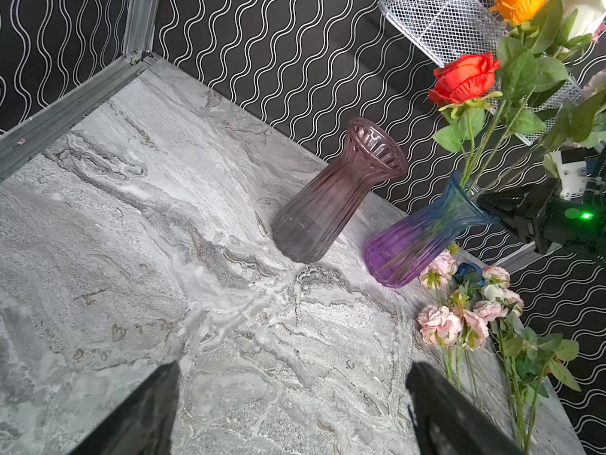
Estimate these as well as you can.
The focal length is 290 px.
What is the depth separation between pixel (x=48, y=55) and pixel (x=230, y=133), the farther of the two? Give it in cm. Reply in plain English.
Around 19.4 centimetres, I think.
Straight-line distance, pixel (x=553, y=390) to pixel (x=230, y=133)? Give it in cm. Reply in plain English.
Looks like 94.9 centimetres.
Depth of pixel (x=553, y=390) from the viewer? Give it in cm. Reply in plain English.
I'd say 72.1 centimetres.
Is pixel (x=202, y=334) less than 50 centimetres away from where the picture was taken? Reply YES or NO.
YES
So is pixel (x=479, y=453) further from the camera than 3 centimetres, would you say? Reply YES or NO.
YES
